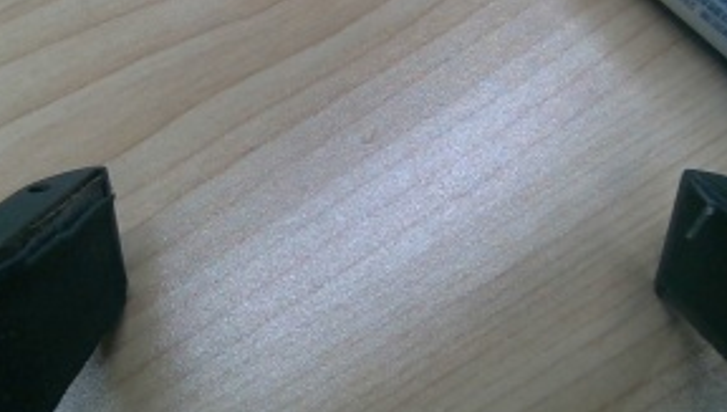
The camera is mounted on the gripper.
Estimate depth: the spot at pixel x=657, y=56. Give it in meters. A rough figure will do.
0.12 m.
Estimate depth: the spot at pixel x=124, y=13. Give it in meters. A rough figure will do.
0.12 m.
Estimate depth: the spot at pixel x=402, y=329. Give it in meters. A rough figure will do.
0.10 m.
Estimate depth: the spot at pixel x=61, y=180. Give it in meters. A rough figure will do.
0.08 m.
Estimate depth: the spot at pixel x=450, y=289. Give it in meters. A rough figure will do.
0.10 m.
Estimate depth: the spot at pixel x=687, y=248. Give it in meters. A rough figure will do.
0.08 m.
